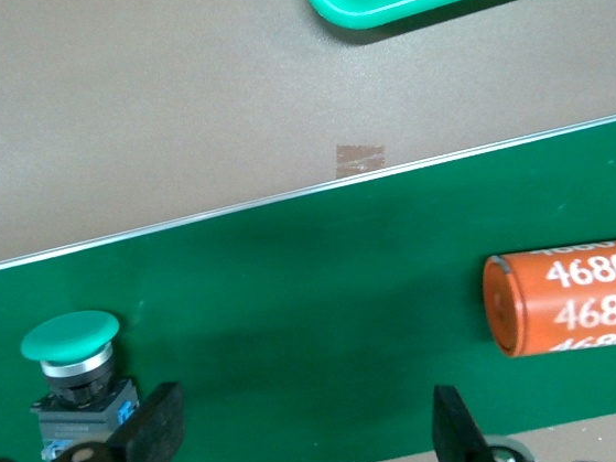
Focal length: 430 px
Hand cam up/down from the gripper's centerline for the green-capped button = up
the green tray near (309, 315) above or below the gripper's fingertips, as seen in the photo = above
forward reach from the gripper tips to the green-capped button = 2.8 centimetres
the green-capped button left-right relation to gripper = left
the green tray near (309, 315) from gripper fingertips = 4.9 centimetres
